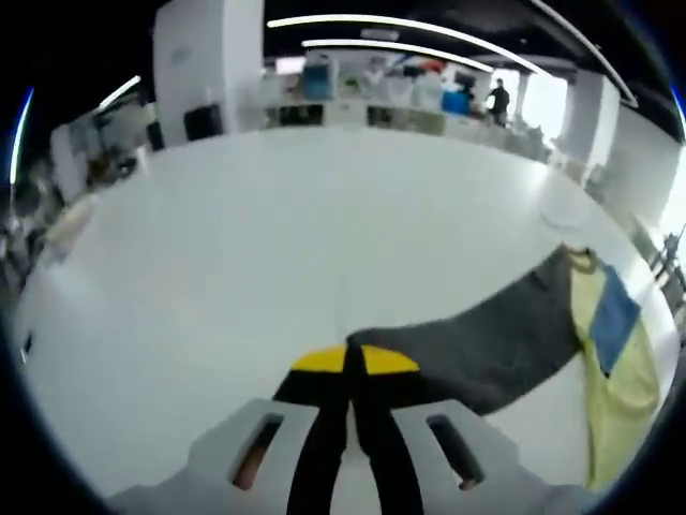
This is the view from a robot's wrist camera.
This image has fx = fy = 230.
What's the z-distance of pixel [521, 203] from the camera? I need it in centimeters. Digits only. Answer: 42.2
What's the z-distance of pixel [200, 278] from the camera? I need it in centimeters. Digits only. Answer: 23.2
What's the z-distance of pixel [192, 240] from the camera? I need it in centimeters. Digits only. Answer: 28.2
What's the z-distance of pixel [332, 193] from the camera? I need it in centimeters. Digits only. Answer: 38.2
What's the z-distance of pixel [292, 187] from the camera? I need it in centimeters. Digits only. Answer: 39.8
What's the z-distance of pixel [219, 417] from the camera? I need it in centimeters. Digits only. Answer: 12.6
